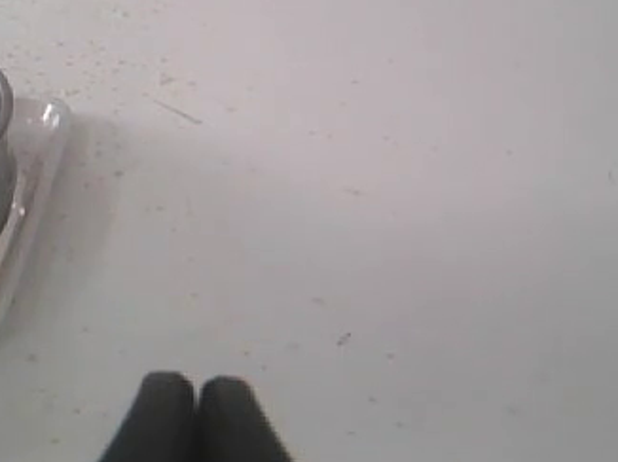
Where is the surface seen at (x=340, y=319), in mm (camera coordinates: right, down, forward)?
(12, 34, 371)

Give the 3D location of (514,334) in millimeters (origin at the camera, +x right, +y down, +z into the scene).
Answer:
(77, 39, 367)

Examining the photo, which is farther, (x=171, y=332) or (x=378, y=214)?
(x=378, y=214)

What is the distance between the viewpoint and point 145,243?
40.6cm

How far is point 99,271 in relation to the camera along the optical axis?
1.281 ft

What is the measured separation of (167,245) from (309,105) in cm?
13.5

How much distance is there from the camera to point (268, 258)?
399 millimetres

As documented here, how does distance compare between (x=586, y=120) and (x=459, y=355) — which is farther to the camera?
(x=586, y=120)

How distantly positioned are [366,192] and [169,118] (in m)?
0.119

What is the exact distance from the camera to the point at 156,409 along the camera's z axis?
0.345 ft

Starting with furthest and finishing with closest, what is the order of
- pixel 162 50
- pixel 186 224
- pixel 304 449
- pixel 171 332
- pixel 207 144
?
pixel 162 50, pixel 207 144, pixel 186 224, pixel 171 332, pixel 304 449

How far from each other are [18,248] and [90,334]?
60 millimetres

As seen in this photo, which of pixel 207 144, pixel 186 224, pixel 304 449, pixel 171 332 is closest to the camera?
pixel 304 449

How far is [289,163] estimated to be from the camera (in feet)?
1.492

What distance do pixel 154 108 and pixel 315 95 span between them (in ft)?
0.287

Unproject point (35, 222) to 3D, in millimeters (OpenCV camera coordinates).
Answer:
(-123, -4, 409)

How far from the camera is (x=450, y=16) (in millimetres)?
582

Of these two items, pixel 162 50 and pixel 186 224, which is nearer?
pixel 186 224

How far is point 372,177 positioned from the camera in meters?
0.447

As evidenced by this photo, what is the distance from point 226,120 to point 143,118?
0.045 m

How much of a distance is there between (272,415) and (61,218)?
15.0cm

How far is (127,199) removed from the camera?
1.411ft

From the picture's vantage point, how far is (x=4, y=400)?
1.095 ft
